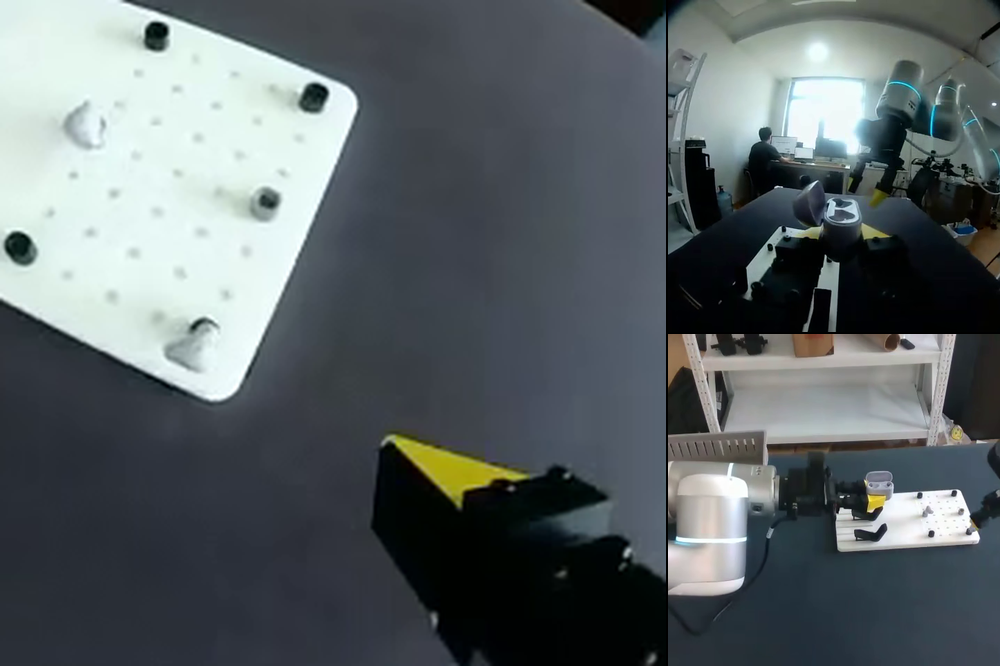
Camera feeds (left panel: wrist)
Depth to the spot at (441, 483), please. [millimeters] 94 millimeters
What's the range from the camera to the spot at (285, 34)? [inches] 10.7 inches
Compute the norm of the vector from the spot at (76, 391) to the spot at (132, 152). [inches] 4.1 inches
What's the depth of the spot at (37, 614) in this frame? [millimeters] 187 millimeters
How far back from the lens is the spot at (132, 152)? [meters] 0.230 meters
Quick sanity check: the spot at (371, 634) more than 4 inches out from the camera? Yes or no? yes
